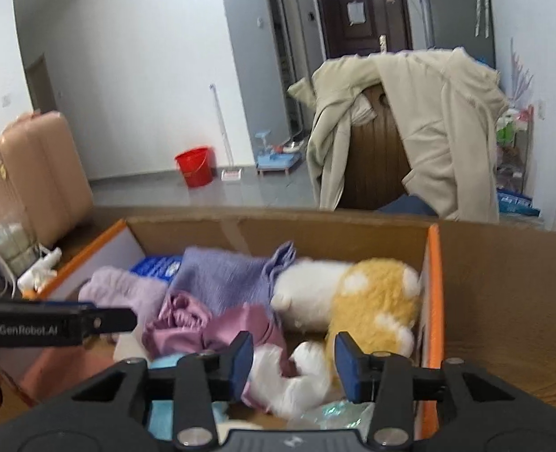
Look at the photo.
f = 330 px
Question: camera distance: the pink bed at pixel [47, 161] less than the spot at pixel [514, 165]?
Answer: No pink bed in view, so I can't say.

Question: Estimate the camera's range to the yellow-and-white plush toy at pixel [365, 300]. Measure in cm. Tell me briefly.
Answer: Roughly 19.9 centimeters.

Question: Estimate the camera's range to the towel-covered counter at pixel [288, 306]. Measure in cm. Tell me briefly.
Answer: No towel-covered counter in view, so I can't say.

